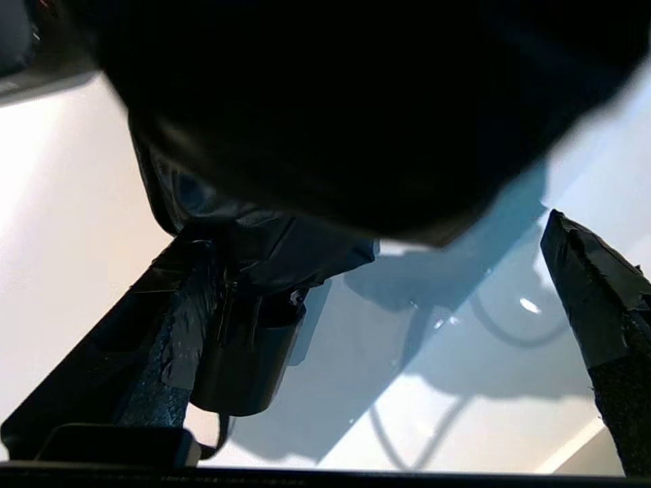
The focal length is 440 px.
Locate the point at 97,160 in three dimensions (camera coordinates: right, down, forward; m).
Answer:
(-0.093, -0.034, 0.183)

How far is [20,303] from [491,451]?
308 mm

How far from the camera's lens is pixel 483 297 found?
0.926 ft

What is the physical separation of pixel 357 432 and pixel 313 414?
0.036 metres

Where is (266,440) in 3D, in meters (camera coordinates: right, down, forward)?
(-0.045, 0.148, 0.329)

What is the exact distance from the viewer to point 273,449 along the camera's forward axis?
0.333 m

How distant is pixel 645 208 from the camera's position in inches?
9.85

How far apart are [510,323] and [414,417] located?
99 millimetres

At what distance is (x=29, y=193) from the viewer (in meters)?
0.192

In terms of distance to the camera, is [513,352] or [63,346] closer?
[63,346]

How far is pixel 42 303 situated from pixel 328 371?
179 millimetres

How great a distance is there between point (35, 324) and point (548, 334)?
11.51 inches

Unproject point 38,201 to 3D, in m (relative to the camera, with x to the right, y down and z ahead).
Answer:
(-0.123, -0.018, 0.192)

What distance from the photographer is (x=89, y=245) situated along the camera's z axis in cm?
19.5

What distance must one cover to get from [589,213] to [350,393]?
19.9 centimetres

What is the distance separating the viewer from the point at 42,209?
19.3 cm

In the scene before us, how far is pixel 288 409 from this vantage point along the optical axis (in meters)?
0.319

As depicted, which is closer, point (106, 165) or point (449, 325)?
point (106, 165)

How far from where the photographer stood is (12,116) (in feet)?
0.607

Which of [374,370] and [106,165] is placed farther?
[374,370]

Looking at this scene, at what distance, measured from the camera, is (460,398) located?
0.996 feet
